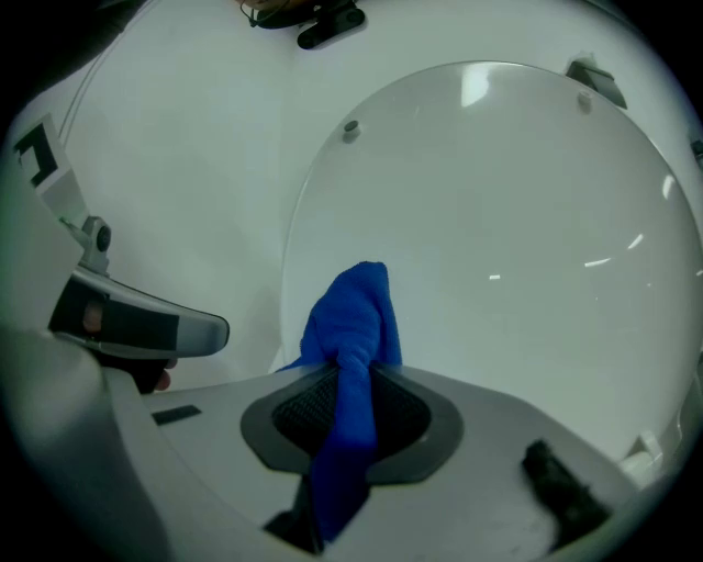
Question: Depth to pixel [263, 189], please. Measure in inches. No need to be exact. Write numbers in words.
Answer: twenty inches

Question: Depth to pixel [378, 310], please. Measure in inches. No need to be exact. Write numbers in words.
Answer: four inches

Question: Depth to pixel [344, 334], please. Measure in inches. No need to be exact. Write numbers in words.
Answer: four inches

